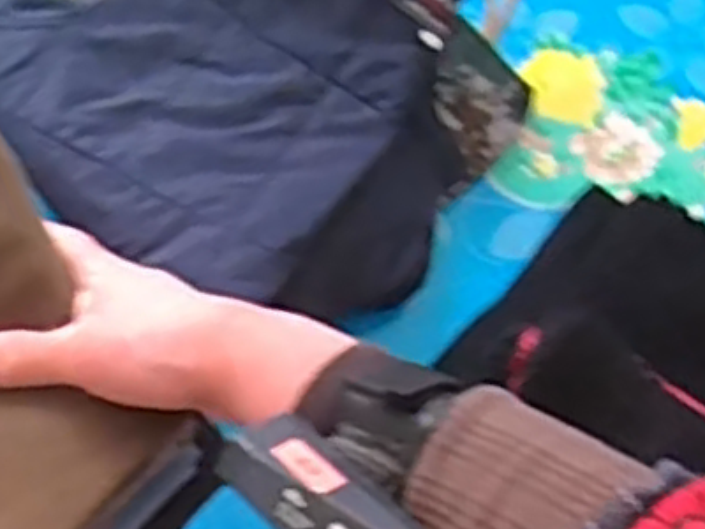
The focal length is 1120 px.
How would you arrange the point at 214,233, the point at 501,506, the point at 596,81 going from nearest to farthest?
the point at 501,506
the point at 214,233
the point at 596,81

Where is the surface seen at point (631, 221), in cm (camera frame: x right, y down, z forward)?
(18.8, -2.9, 80.5)

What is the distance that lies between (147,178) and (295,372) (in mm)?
275

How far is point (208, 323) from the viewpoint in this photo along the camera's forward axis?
44.2 centimetres

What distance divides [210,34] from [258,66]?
0.123 ft

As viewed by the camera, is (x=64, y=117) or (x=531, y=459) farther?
(x=64, y=117)

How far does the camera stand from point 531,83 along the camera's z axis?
89.8cm

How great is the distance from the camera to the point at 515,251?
0.820 metres

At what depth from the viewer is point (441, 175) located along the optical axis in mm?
807

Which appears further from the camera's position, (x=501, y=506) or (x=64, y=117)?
(x=64, y=117)

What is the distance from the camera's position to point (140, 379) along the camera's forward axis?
17.48 inches

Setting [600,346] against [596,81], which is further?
[596,81]

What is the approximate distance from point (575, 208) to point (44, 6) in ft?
1.318

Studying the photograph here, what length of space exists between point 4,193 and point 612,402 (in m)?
0.403

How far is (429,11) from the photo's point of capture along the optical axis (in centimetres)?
77.1

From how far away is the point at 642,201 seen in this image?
0.813 meters

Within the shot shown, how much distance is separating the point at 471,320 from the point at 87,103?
29.9 cm

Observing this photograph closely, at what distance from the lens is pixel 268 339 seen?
1.432 feet

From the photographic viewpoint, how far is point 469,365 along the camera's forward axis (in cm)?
72.2

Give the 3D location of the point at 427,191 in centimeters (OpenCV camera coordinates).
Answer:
(4.9, -5.0, 78.4)

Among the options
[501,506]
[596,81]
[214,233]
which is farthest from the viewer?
[596,81]

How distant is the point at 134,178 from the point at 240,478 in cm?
32.6

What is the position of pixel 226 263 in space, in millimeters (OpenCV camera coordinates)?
(-75, 0, 655)
